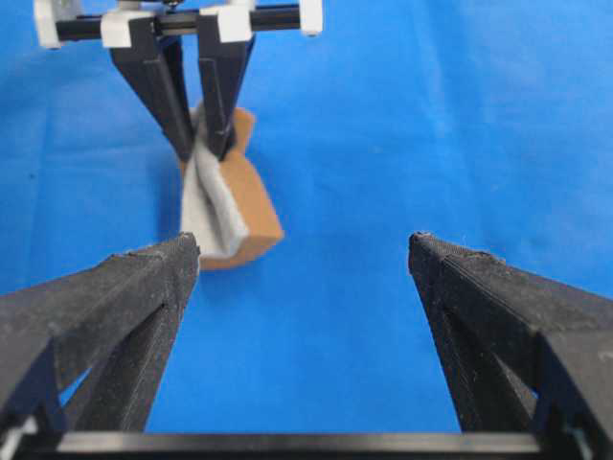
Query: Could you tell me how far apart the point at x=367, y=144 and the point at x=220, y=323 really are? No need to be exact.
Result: Best guess: 145 millimeters.
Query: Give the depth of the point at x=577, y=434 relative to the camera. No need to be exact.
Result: 85 millimeters or so.
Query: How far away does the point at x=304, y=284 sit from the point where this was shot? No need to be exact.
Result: Close to 354 millimeters.
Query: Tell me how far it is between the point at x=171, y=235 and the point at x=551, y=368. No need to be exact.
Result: 314 millimeters
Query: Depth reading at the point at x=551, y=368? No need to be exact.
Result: About 88 millimeters from the camera.
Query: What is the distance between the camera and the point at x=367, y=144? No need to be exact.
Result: Roughly 389 millimeters.
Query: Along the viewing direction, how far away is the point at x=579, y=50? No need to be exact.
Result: Its depth is about 398 millimeters.
